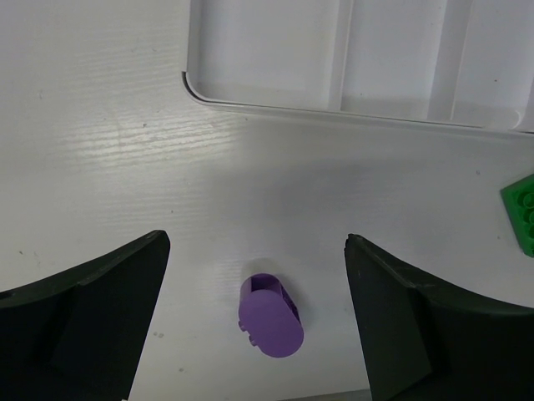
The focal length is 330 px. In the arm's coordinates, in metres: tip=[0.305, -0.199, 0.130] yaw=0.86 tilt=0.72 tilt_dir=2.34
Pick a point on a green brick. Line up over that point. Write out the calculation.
Green brick: at (518, 195)
Going straight down, the gripper lands at: (249, 200)
Gap right in the image ≈ 0.220 m
Gap up in the image ≈ 0.005 m
Image right, in the arm's axes = (cos(yaw), sin(yaw)) = (cos(0.86), sin(0.86)) = (0.652, 0.758)
Image up, in the arm's axes = (-sin(yaw), cos(yaw)) = (-0.758, 0.652)
Move = gap right * image right + gap up * image up = 0.220 * (0.652, 0.758) + 0.005 * (-0.758, 0.652) = (0.140, 0.170) m
New position = tip + move = (0.305, -0.199) + (0.140, 0.170) = (0.445, -0.029) m
Distance to move = sqrt(0.140^2 + 0.170^2) = 0.220 m
Lined up already (within 0.02 m)? 0.220 >= 0.02, so no
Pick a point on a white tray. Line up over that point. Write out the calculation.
White tray: at (447, 62)
Going straight down, the gripper lands at: (249, 200)
Gap right in the image ≈ 0.150 m
Gap up in the image ≈ 0.108 m
Image right, in the arm's axes = (cos(yaw), sin(yaw)) = (cos(0.86), sin(0.86)) = (0.652, 0.758)
Image up, in the arm's axes = (-sin(yaw), cos(yaw)) = (-0.758, 0.652)
Move = gap right * image right + gap up * image up = 0.150 * (0.652, 0.758) + 0.108 * (-0.758, 0.652) = (0.016, 0.184) m
New position = tip + move = (0.305, -0.199) + (0.016, 0.184) = (0.321, -0.015) m
Distance to move = sqrt(0.016^2 + 0.184^2) = 0.185 m
Lined up already (within 0.02 m)? 0.185 >= 0.02, so no
